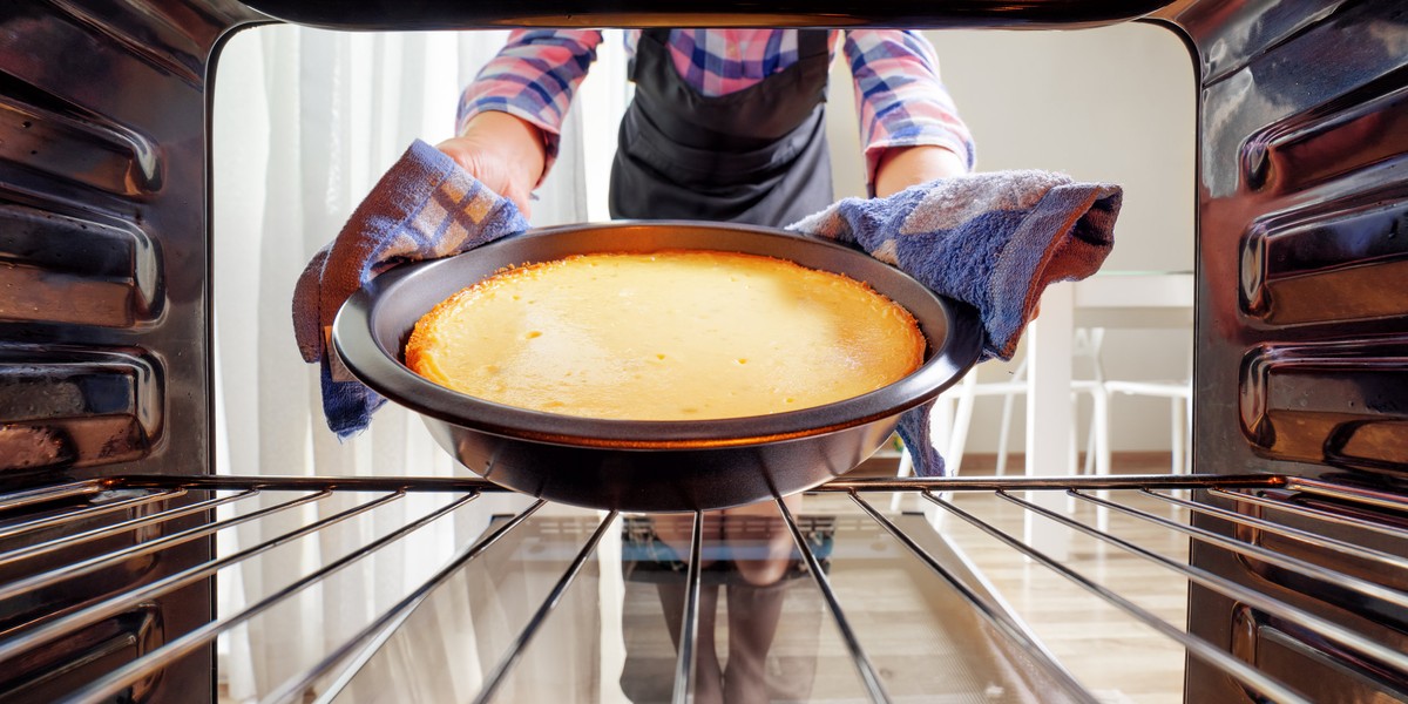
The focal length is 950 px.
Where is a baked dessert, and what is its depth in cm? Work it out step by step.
Position in the image: (668, 336)
Edges: (410, 339), (921, 336)
Apparent span = sqrt((921 - 410)^2 + (339 - 336)^2) = 511 px
True span ≈ 24.0 cm
Depth = focal length * true span / apparent span = 950 * 24.0 / 511 = 44.6 cm
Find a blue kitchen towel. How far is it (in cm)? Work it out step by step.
Position in the image: (980, 252)
Edges: (794, 230), (1121, 198)
Apparent span = sqrt((1121 - 794)^2 + (230 - 198)^2) = 329 px
True span ≈ 15.1 cm
Depth = focal length * true span / apparent span = 950 * 15.1 / 329 = 43.6 cm
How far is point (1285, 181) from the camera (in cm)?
43.3
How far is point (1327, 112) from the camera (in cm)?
41.2
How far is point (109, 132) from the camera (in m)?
0.43
